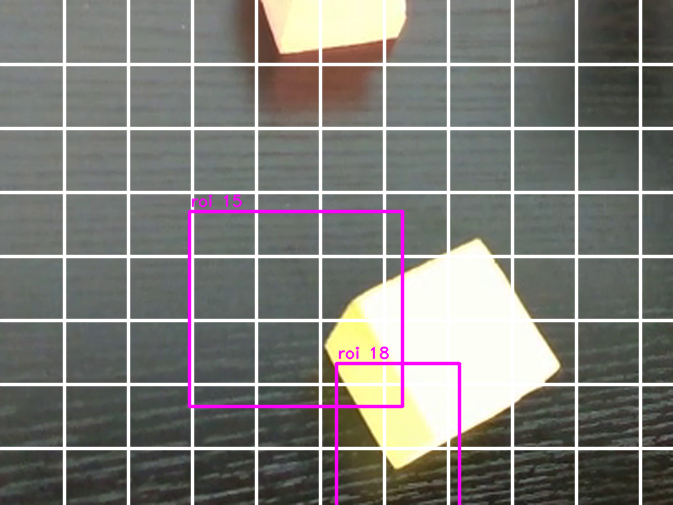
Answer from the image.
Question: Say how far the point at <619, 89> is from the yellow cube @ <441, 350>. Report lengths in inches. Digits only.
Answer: 5.2

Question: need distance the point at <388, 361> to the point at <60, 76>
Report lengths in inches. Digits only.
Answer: 4.8

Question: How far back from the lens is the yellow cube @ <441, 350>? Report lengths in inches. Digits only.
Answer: 9.6

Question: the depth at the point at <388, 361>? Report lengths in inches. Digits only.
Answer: 9.5

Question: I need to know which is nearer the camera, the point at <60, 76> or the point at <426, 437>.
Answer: point at <426, 437>

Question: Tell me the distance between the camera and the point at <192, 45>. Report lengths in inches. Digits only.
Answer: 12.1

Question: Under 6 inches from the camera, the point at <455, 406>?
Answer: nope

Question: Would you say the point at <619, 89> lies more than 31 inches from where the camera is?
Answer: nope

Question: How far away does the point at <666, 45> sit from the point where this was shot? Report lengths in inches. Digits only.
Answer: 13.6

